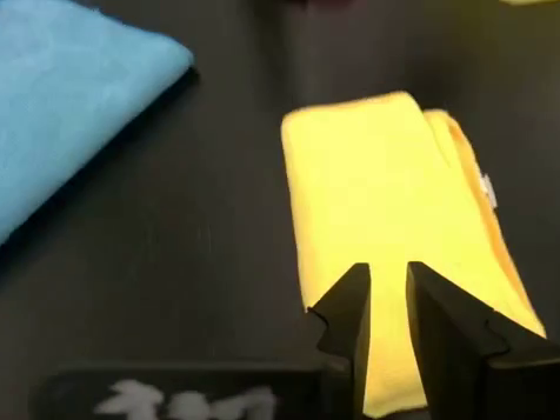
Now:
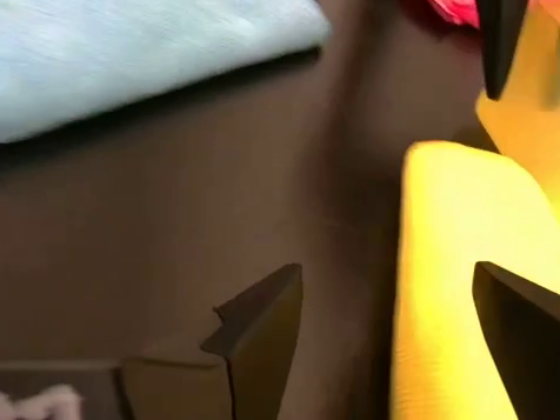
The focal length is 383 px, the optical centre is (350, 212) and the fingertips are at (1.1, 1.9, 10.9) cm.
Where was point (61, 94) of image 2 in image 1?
out of view
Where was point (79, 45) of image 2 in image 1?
out of view
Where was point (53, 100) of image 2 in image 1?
out of view
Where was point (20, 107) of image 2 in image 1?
out of view
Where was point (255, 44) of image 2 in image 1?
[130, 98]
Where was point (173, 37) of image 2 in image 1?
[59, 131]
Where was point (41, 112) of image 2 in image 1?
out of view
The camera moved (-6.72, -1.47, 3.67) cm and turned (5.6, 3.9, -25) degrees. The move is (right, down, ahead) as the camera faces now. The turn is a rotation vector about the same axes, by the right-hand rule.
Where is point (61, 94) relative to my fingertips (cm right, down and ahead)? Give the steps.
Match in image 1: out of view, so can't triangulate
Depth: about 14.9 cm
Right of the camera: about -11.4 cm
Down from the camera: about -4.6 cm
From the fingertips = (right, down, depth) - fingertips = (-11.4, -4.6, 14.9) - (1.1, 1.9, 10.9) = (-12.5, -6.5, 4.0) cm
Is that point where the fingertips would close? no
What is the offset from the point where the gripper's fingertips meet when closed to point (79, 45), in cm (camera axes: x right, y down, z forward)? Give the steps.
Match in image 1: out of view, so can't triangulate
Depth: about 15.5 cm
Right of the camera: about -11.1 cm
Down from the camera: about -6.9 cm
From the fingertips = (right, down, depth) - fingertips = (-11.1, -6.9, 15.5) - (1.1, 1.9, 10.9) = (-12.2, -8.8, 4.6) cm
Is that point where the fingertips would close? no
